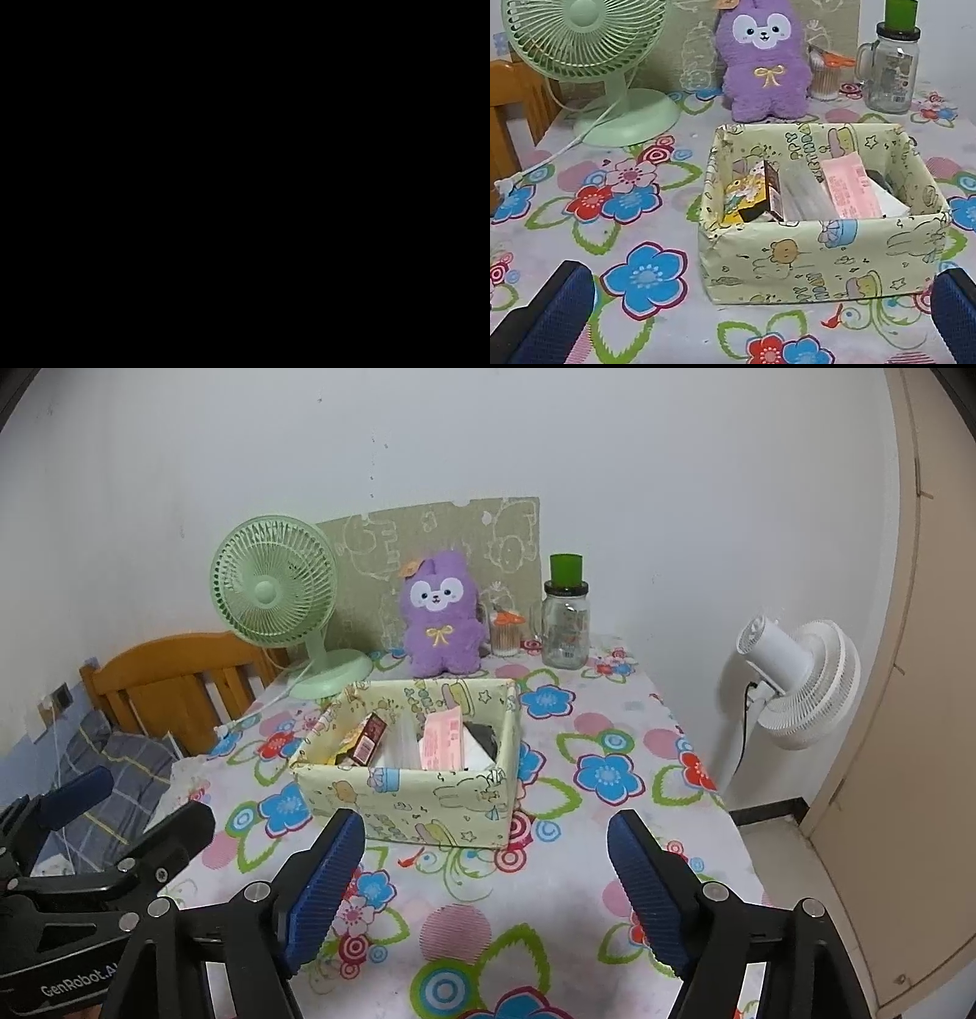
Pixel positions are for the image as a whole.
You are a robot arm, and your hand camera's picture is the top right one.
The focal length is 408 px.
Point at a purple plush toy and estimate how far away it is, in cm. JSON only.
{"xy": [763, 54], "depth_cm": 59.7}
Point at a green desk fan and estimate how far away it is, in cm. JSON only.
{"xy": [588, 24], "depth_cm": 43.0}
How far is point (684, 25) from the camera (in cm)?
67.3
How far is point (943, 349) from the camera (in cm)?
28.5
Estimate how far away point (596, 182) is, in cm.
49.3
